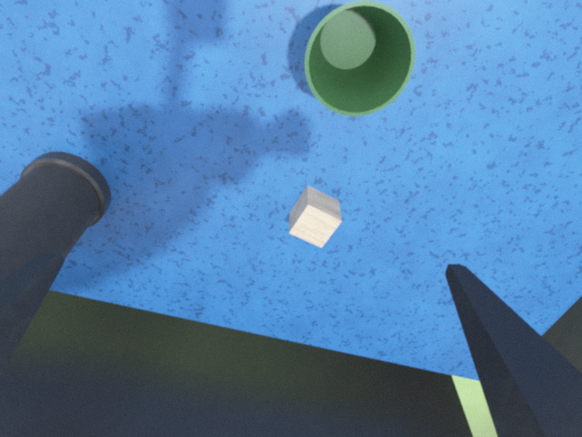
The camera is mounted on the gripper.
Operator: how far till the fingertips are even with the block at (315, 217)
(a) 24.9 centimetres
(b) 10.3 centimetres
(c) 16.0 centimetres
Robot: a
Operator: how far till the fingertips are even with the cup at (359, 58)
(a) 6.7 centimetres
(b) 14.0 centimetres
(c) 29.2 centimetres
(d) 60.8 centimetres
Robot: c
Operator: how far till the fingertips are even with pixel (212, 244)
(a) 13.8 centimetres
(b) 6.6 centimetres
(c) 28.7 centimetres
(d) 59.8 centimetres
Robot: c
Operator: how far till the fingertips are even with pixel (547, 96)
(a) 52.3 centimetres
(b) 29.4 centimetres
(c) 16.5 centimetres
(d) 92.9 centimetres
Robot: b
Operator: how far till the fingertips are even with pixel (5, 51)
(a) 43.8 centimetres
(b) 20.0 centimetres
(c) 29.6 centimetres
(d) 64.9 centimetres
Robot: c
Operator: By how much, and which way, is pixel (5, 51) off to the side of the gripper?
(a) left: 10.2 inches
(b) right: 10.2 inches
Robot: a
